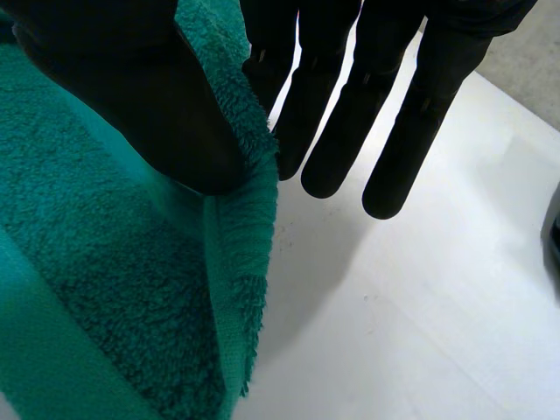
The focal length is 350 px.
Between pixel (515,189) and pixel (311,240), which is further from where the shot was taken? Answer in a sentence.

Pixel (515,189), it's more distant.

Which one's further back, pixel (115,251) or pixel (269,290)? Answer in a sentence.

Pixel (269,290) is farther.

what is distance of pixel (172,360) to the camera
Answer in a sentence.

It's 0.11m away.

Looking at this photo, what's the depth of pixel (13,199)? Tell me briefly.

Depth: 0.12m.

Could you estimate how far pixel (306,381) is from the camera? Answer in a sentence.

The camera is 0.13m from pixel (306,381).

